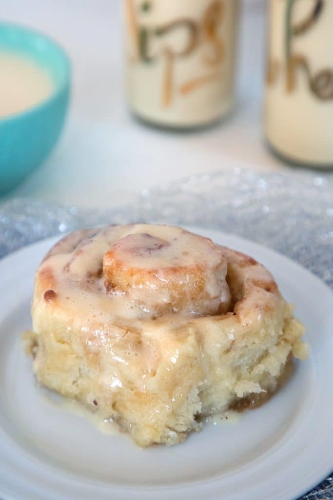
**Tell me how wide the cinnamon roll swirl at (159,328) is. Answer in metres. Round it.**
0.09 m.

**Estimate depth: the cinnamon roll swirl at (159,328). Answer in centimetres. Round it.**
34 cm.

